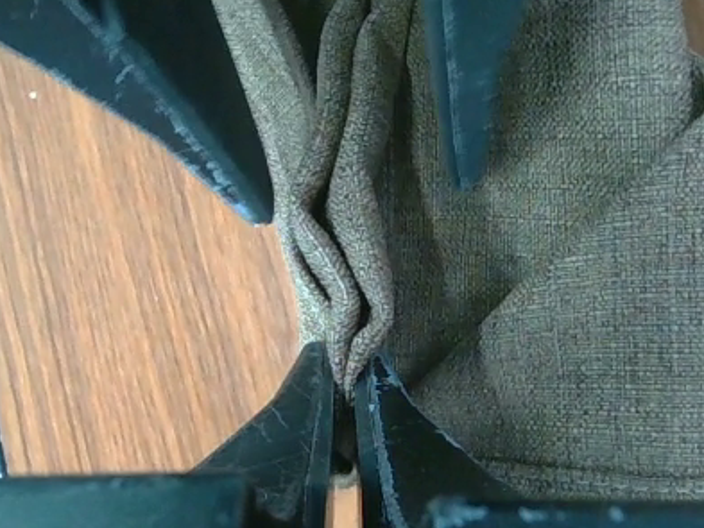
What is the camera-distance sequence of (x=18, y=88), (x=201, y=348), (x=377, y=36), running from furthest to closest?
(x=18, y=88) → (x=201, y=348) → (x=377, y=36)

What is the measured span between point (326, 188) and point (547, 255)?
4.6 centimetres

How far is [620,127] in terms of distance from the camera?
0.13 m

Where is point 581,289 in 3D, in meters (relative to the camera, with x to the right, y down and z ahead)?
(0.042, 0.005, 0.130)

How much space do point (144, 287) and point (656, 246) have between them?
0.531 ft

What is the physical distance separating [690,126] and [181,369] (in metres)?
0.16

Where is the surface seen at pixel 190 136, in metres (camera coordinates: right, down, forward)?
(-0.026, -0.021, 0.115)

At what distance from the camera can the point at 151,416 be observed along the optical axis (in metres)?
0.23

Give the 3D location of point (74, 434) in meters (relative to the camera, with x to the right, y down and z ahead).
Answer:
(-0.103, 0.063, 0.260)

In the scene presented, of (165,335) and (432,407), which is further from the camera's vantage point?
(165,335)

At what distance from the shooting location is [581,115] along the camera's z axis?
134 mm

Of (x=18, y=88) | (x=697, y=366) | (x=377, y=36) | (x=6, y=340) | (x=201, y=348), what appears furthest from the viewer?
(x=6, y=340)

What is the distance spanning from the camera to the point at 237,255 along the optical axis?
0.21 m

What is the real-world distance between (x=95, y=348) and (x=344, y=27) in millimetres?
154

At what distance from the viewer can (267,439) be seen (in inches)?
3.65

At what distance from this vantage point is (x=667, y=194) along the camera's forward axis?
12.2 cm

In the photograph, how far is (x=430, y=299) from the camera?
0.15 m

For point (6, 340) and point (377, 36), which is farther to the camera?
point (6, 340)

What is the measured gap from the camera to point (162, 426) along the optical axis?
23.2cm

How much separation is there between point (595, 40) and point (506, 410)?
7.3 centimetres

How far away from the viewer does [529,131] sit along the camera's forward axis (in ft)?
0.46

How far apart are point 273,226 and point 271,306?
0.02 m

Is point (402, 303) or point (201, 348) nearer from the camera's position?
point (402, 303)
